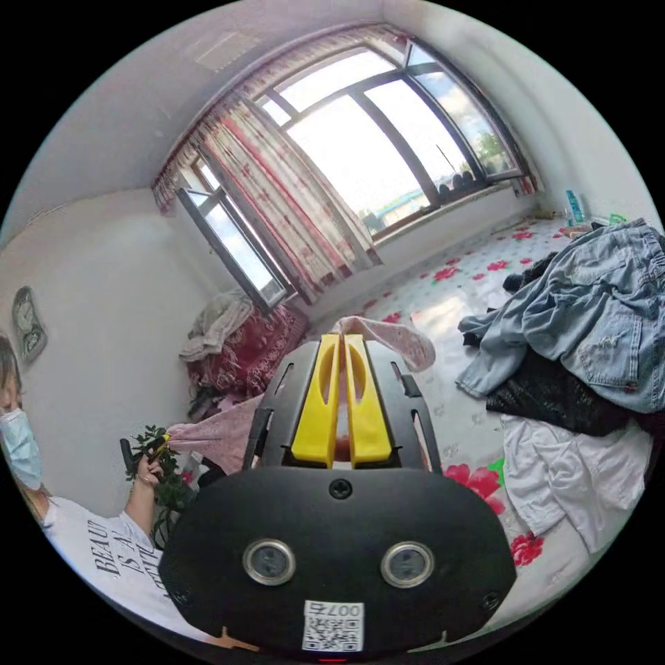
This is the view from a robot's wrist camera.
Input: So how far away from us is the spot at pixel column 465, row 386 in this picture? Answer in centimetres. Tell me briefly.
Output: 55.7 cm, roughly.
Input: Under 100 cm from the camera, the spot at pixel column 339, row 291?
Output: Nope.
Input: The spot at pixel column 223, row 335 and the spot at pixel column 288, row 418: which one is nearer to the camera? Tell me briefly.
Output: The spot at pixel column 288, row 418, it seems.
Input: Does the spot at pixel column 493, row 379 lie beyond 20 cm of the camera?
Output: Yep.
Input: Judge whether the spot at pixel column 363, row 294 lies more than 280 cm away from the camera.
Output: Nope.
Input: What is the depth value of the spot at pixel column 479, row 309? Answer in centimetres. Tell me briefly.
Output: About 81.4 cm.
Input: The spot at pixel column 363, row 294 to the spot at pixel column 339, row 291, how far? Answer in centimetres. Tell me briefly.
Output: About 24.7 cm apart.
